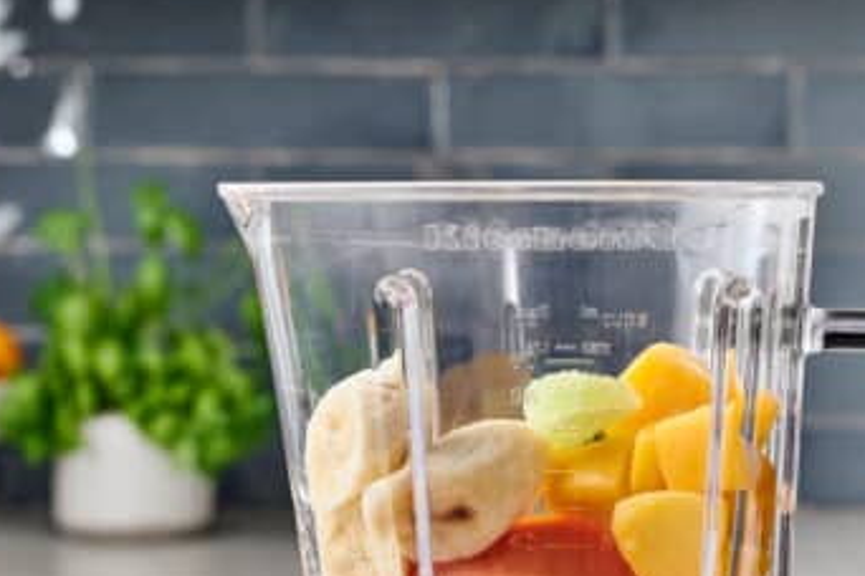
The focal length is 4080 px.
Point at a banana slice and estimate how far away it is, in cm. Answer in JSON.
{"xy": [459, 493], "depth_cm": 103.4}
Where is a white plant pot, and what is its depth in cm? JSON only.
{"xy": [125, 486], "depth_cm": 260.7}
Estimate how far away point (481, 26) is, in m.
2.79
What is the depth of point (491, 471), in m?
1.03
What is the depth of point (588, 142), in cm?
281.3
